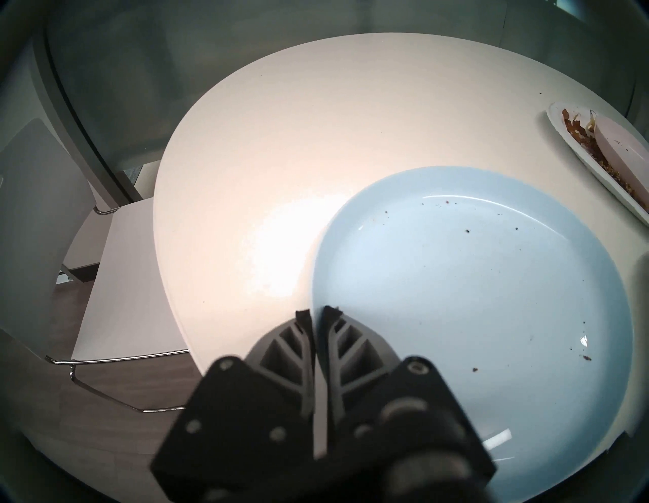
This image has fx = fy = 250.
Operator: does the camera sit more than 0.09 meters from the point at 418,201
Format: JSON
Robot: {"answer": true}
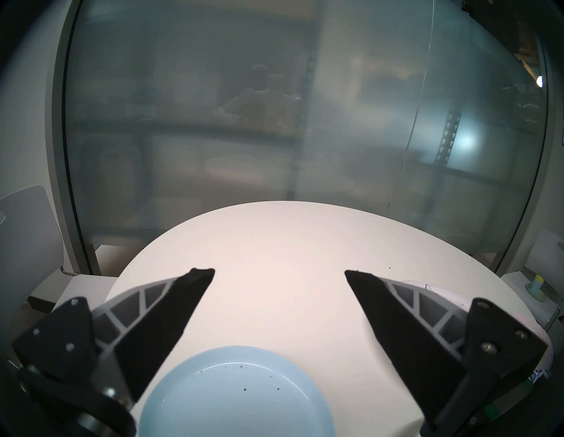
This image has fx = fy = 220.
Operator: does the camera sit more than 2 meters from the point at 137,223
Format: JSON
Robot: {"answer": false}
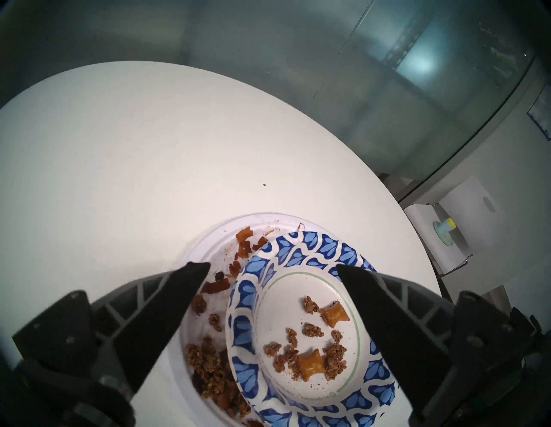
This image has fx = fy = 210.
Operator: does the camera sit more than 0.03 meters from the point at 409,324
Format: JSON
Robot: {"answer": true}
